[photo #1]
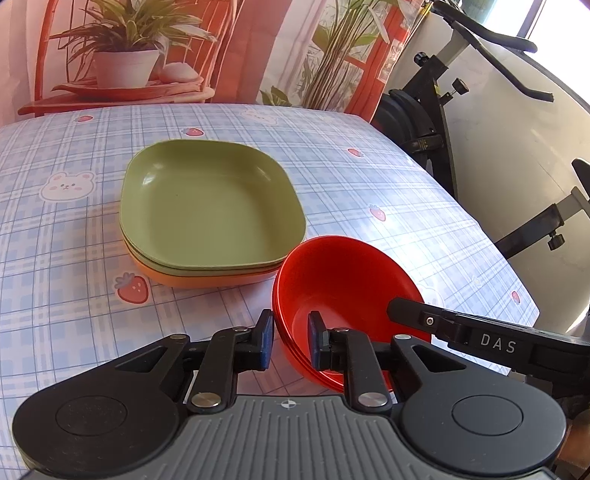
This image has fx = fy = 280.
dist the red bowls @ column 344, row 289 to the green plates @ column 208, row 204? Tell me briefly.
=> Straight line: 13.7 cm.
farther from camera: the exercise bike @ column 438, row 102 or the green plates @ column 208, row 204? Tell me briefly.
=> I'd go with the exercise bike.
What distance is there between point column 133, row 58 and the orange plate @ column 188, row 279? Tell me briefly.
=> They're about 52.2 cm apart.
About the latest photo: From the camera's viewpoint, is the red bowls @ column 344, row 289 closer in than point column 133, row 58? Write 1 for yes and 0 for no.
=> 1
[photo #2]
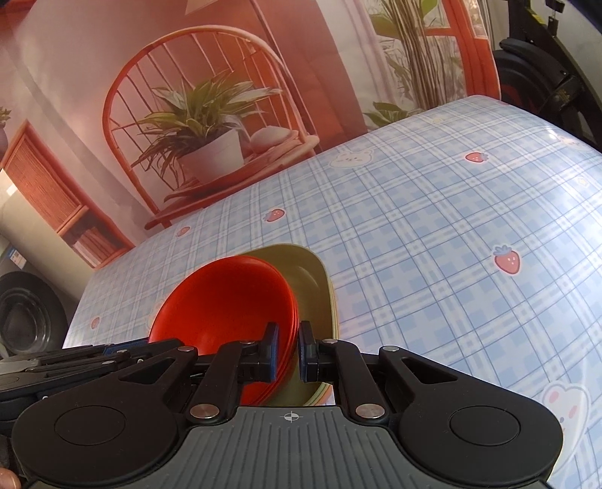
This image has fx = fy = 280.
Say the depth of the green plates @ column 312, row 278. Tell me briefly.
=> About 21.3 cm.
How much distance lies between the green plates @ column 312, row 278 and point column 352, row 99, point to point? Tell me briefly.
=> It comes to 48.2 cm.
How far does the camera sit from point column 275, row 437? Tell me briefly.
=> Looks like 4.9 cm.
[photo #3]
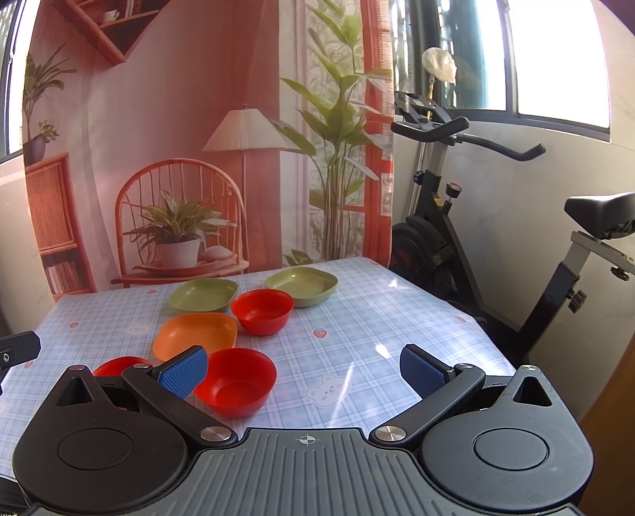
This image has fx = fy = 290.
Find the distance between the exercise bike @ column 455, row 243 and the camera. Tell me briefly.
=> Approximately 86.5 cm.
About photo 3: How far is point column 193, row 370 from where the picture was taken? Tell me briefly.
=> About 11.4 cm.
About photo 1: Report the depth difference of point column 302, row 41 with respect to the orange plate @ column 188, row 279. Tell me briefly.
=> Looks like 39.2 cm.
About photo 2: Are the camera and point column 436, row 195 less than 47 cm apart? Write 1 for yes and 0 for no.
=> 1
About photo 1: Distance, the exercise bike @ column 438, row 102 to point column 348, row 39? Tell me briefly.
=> 35.0 cm or so.
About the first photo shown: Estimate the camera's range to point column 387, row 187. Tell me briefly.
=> Its depth is about 42.2 cm.
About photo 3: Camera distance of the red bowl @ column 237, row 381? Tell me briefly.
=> Looks like 42.0 cm.
